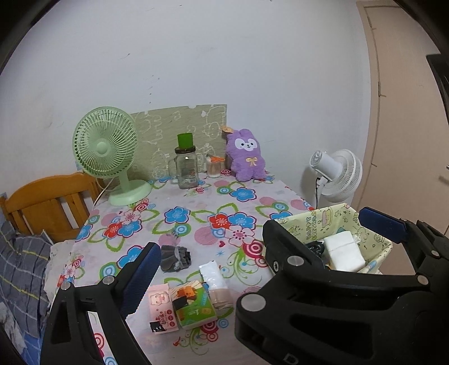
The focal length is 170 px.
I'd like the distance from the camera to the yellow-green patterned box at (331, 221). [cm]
31.3 centimeters

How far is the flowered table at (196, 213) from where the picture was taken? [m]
0.467 meters

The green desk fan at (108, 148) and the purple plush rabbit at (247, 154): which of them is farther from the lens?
The purple plush rabbit

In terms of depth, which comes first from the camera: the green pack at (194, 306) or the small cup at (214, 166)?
The green pack

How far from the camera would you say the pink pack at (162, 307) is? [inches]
8.7 inches

